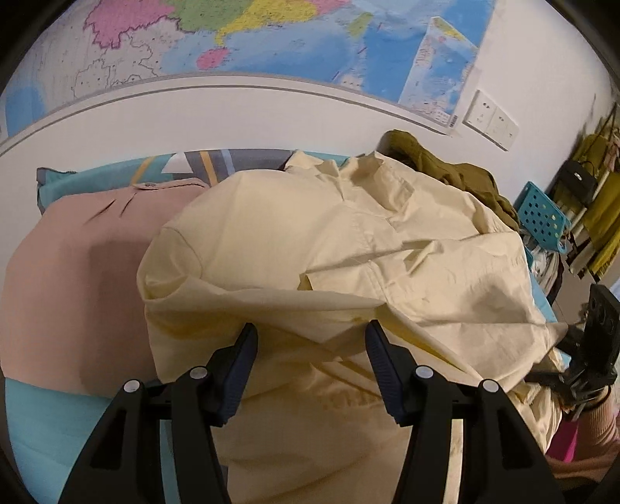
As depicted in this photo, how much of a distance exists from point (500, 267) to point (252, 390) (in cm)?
35.0

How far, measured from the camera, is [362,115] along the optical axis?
0.29 metres

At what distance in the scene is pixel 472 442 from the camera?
0.156ft

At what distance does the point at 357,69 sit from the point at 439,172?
0.636 ft

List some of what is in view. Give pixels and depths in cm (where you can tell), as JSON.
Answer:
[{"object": "crumpled cream cotton shirt", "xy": [348, 248], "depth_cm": 22.4}, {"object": "teal bed", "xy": [35, 426]}]

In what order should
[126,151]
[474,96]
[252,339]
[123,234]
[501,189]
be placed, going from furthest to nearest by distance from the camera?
[501,189]
[474,96]
[126,151]
[123,234]
[252,339]

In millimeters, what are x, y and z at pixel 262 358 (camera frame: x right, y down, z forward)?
(-26, 48, 119)

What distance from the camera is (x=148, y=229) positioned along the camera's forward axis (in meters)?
0.16

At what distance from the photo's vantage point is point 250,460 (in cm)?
9.6

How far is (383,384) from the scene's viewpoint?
0.09 meters

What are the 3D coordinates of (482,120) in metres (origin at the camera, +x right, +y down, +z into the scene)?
(0.350, -0.302, 0.323)

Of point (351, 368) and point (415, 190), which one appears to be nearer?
point (351, 368)

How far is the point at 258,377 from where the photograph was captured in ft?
0.38

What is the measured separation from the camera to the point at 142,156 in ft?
0.77

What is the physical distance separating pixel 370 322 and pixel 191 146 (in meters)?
0.30

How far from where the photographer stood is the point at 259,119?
10.24 inches

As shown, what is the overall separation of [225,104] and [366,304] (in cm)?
27.9

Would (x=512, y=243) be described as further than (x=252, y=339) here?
Yes
